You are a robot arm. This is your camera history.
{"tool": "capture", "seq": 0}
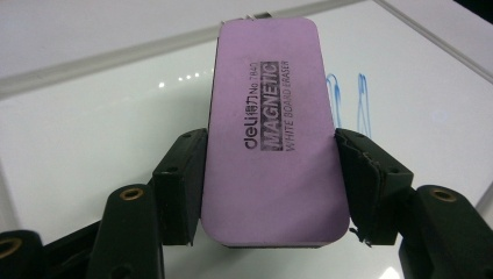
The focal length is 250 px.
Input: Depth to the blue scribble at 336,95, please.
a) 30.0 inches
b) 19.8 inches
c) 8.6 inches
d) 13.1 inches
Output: c
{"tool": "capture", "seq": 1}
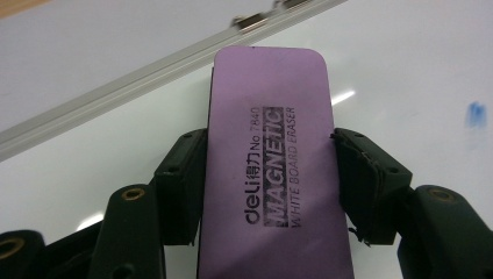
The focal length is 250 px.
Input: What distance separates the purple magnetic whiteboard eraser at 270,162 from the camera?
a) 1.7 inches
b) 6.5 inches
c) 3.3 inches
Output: c
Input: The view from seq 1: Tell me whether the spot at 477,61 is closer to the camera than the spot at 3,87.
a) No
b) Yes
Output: b
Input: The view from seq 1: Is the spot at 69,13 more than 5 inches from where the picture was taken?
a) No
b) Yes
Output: b
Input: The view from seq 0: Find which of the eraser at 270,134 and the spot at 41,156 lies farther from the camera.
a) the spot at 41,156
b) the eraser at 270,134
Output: a
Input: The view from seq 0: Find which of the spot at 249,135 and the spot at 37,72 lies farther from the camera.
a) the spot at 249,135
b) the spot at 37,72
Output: b
